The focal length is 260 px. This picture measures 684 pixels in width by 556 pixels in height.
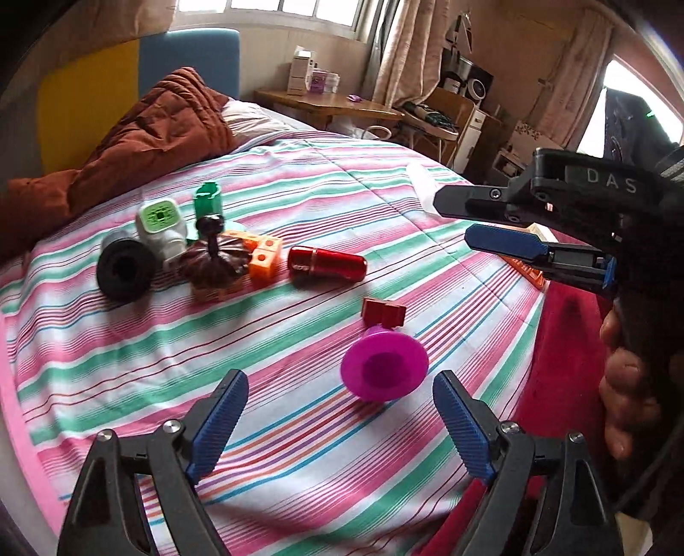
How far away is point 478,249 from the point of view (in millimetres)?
159

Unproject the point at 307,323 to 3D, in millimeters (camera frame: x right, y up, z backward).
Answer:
(-26, -20, -207)

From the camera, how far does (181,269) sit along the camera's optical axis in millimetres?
183

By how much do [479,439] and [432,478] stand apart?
104 millimetres

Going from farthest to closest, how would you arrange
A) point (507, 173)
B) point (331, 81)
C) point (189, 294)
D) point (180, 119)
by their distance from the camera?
1. point (507, 173)
2. point (331, 81)
3. point (180, 119)
4. point (189, 294)

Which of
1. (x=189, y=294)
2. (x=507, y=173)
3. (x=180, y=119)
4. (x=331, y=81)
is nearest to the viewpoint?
(x=189, y=294)

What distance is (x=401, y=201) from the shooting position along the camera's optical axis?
0.379 meters

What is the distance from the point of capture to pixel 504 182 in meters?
1.879

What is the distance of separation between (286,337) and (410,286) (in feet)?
0.442

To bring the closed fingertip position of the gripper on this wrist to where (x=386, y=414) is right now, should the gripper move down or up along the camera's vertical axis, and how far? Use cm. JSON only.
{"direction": "down", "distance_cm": 4.5}

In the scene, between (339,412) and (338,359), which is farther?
(338,359)

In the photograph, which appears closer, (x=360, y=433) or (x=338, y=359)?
(x=360, y=433)

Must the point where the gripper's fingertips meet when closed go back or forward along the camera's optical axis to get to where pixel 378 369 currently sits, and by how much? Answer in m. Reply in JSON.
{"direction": "forward", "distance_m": 0.031}

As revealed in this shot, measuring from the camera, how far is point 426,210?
379mm

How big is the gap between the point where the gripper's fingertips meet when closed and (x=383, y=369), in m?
0.043

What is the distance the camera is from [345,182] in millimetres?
385

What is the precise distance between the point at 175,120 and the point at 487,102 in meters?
2.707

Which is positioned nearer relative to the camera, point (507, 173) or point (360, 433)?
point (360, 433)

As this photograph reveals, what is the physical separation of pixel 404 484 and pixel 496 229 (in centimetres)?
17.7

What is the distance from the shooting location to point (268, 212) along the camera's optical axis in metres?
0.298

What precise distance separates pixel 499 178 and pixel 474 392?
8.222 ft

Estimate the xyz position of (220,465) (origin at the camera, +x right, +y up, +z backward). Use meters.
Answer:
(-0.071, -0.099, -0.121)

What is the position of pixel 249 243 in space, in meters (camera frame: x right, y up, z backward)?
(-0.083, 0.050, -0.227)

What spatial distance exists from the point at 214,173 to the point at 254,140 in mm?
160

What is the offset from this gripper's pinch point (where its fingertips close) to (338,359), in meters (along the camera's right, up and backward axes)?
(-0.001, -0.010, -0.060)

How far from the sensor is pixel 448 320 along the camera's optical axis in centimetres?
23.7

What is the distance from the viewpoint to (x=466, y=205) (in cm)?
11.5
